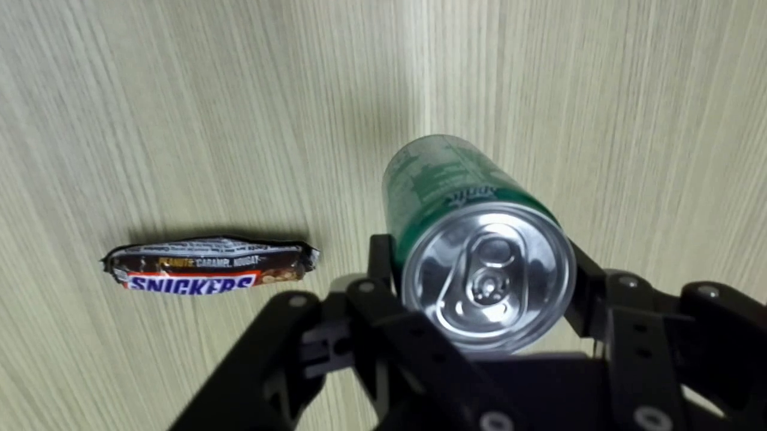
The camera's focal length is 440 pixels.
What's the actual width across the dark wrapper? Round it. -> Close to 4 cm.
